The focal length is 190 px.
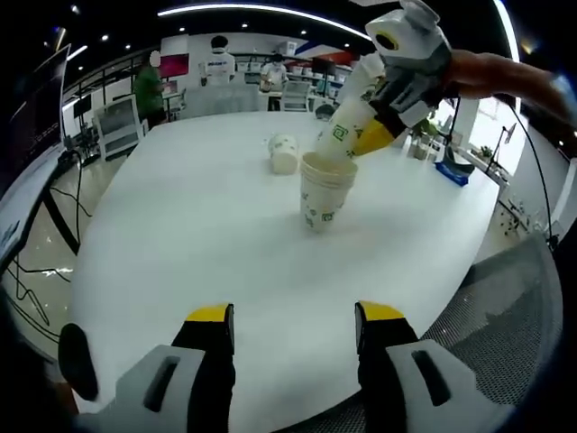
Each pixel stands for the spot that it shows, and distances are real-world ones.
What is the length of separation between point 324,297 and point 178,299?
0.553 ft

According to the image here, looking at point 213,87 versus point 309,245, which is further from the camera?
point 213,87

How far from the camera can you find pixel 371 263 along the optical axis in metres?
0.245

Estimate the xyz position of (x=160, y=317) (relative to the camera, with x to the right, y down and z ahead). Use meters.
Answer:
(-0.147, 0.113, 0.153)

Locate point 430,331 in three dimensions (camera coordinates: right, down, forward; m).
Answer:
(0.173, 0.144, 0.160)

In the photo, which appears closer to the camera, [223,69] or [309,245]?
[309,245]

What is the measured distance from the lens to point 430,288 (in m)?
0.212

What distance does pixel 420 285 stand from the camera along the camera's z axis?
0.709ft

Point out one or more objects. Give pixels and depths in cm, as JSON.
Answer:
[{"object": "paper cup", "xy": [346, 127], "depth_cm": 19.2}, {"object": "lone cup", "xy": [284, 152], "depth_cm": 37.0}, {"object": "round white table", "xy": [181, 225], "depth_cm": 26.4}]

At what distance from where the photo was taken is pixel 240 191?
34.5 centimetres

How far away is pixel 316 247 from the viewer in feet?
0.852

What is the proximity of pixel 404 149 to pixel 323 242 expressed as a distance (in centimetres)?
79.6

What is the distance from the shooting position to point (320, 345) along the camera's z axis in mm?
159

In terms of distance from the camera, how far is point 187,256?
22.3 cm

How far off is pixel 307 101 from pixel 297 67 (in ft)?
9.273

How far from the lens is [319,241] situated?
0.269 m

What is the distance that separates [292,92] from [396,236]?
3.082 m

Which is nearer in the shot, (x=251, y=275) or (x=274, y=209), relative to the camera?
(x=251, y=275)
